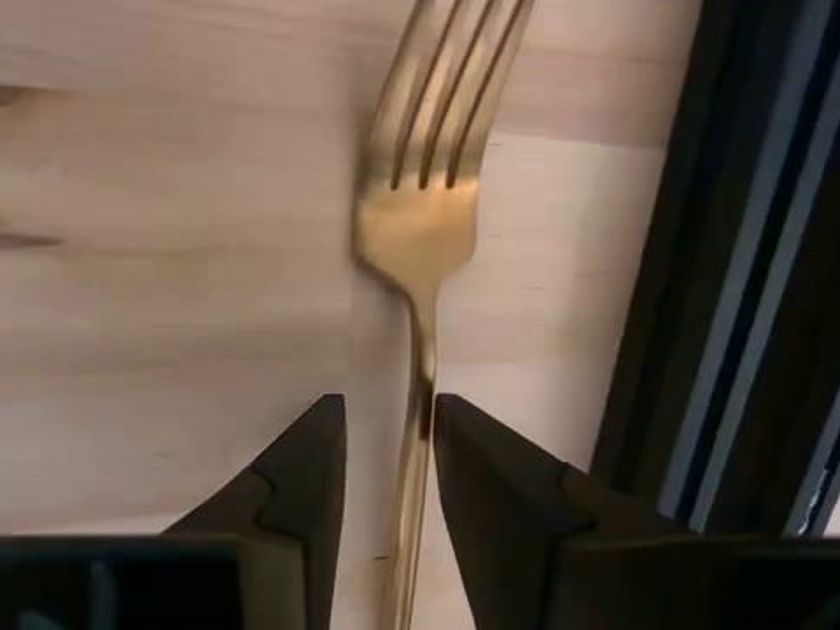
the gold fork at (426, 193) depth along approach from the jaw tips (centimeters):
0.7
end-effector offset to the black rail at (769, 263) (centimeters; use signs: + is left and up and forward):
-9.2, +2.1, +3.5
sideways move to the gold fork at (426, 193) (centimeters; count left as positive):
-0.4
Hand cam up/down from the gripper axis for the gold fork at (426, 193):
up
